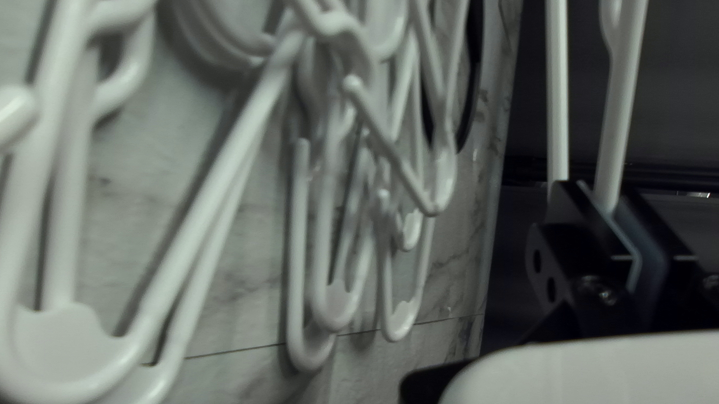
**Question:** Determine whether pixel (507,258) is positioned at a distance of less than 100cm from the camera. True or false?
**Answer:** true

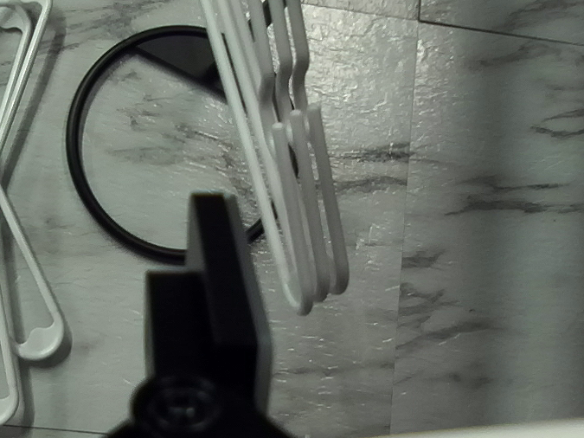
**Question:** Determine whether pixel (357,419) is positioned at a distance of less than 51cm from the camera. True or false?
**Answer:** false

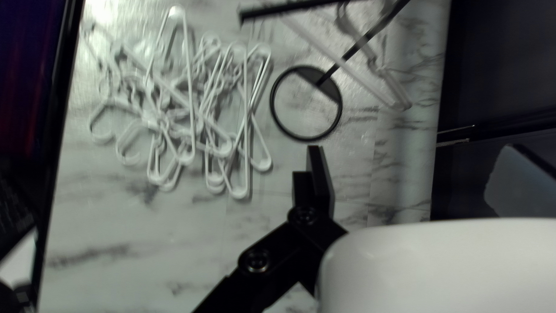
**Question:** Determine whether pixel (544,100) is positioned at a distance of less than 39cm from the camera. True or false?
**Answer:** false

